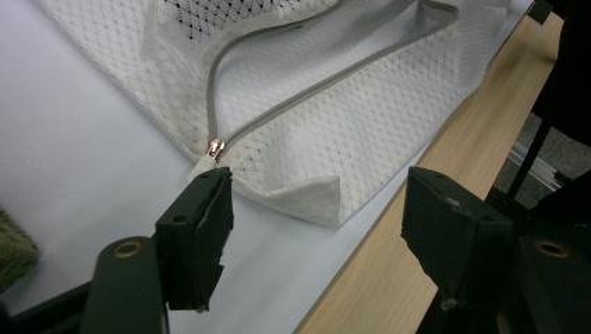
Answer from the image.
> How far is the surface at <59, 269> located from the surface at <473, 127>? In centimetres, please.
approx. 29.3 centimetres
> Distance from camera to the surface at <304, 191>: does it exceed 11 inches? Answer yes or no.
no
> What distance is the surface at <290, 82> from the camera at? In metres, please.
approx. 0.211 metres
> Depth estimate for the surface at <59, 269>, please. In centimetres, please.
approx. 14.0 centimetres
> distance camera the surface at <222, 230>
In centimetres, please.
approx. 9.2 centimetres
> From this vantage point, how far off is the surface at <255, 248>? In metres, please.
approx. 0.162 metres
